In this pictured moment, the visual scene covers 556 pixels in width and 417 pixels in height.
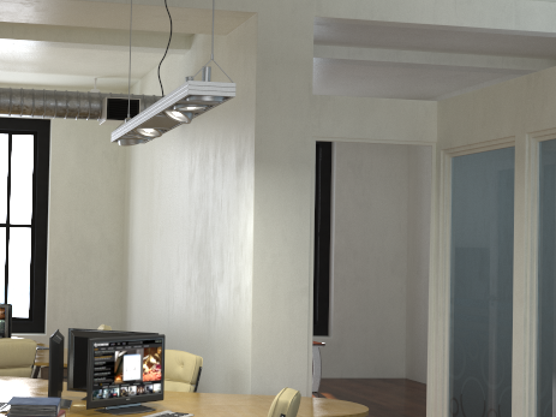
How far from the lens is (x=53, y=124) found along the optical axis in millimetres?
16023

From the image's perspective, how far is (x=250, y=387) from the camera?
31.7 ft

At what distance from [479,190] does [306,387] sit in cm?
234

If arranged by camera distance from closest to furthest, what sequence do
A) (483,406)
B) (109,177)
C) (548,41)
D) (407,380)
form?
(483,406), (548,41), (109,177), (407,380)

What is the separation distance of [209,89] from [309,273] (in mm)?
3694

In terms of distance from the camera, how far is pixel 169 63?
13414 millimetres

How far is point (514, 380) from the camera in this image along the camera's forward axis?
8871 millimetres

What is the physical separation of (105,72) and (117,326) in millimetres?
3986

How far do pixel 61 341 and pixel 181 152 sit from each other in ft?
16.2

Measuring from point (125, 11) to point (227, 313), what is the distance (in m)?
3.07

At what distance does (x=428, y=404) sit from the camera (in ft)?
33.5

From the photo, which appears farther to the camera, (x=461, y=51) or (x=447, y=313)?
(x=461, y=51)

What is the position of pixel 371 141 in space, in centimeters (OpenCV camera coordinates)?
(85, -63, 1013)

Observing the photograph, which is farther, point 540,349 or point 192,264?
point 192,264

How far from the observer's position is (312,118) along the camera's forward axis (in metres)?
9.94

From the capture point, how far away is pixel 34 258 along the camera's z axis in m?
16.2

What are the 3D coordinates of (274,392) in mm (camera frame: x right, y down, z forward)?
(-46, 1668, 9725)

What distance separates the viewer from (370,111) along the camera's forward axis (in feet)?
33.2

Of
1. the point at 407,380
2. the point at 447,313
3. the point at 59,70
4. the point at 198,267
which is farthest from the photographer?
the point at 407,380

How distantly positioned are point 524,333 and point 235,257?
2.81 m

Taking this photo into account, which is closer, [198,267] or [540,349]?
[540,349]

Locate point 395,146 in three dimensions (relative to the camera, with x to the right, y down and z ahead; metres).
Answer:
(1.87, -1.01, 17.75)

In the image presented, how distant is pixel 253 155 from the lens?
32.1 feet
